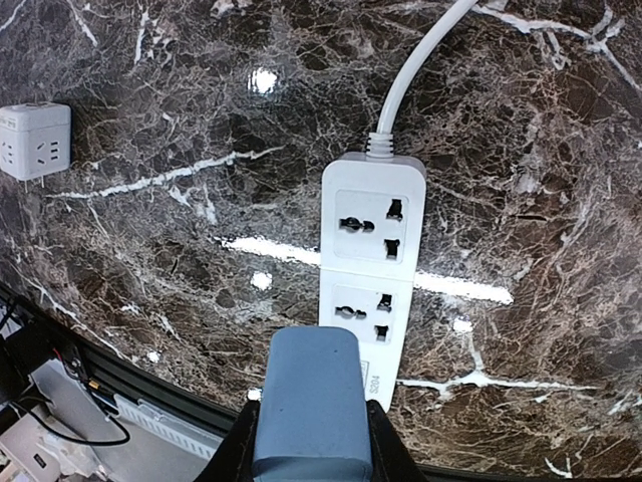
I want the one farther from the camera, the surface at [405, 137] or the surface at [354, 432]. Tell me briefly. The farther one is the surface at [405, 137].
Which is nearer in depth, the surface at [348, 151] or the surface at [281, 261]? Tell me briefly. The surface at [348, 151] sits closer.
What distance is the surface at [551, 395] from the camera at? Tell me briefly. Somewhere near 18.9 centimetres.
